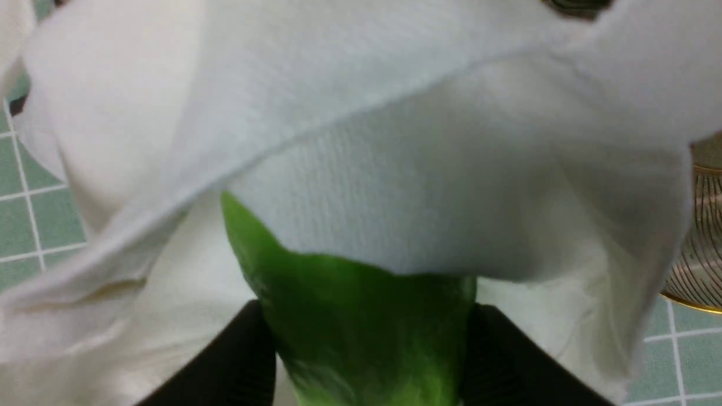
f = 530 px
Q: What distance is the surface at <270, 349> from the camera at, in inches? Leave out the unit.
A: 4.3
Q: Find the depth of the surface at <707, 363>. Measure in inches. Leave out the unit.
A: 12.3
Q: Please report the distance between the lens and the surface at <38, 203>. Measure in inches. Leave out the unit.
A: 13.5
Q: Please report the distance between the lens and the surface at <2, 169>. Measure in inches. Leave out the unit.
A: 13.5
